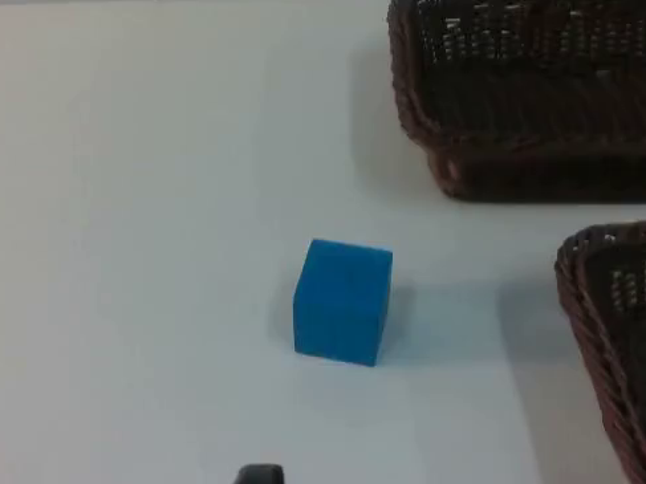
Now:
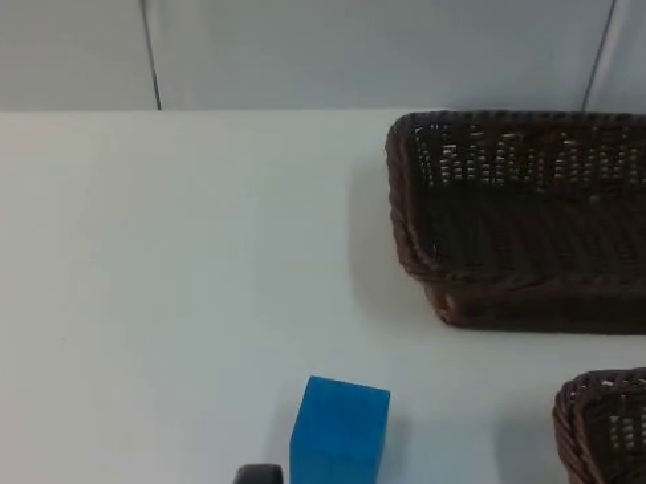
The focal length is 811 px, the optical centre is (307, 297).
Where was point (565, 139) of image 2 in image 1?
[571, 10]
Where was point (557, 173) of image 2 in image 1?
[563, 46]
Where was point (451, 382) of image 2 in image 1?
[454, 252]
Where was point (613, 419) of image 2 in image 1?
[615, 275]
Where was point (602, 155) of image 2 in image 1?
[609, 27]
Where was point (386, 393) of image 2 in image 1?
[389, 253]
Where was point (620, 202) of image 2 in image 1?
[627, 75]
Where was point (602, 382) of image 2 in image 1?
[605, 236]
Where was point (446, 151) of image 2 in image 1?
[449, 26]
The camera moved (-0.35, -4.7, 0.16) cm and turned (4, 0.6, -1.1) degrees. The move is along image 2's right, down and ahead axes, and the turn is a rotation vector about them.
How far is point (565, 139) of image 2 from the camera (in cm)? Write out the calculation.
In image 1: (571, 10)
Lens distortion: small
Corrected for the turn = (571, 10) rotated by (-4, -0.6, 1.1) degrees = (561, 78)
Shift in y = 78 - 139 = -61 px
Pixels from centre = 78 - 297 = -219 px
Depth = (focal length * move down - pixels from centre * move ahead) / shift = (811 * (-4.7) - (-219) * 0.16) / (-61) = (-3811.7 - (-35.04)) / (-61) = -3776.66 / (-61) = 61.9 cm
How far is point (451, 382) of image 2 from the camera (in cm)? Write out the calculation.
In image 1: (454, 252)
Lens distortion: small
Corrected for the turn = (454, 252) rotated by (-4, -0.6, 1.1) degrees = (445, 311)
Shift in y = 311 - 382 = -71 px
Pixels from centre = 311 - 297 = 14 px
Depth = (focal length * move down - pixels from centre * move ahead) / shift = (811 * (-4.7) - 14 * 0.16) / (-71) = (-3811.7 - 2.24) / (-71) = -3813.94 / (-71) = 53.7 cm
